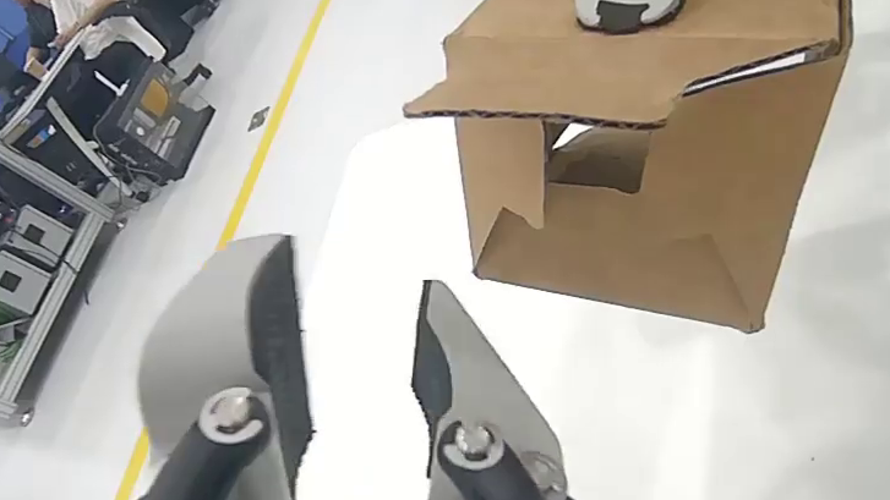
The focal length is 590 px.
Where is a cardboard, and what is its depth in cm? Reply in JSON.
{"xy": [662, 207], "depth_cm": 13.9}
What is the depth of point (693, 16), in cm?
11.5
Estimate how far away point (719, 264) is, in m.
0.14
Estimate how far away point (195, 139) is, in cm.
292.9
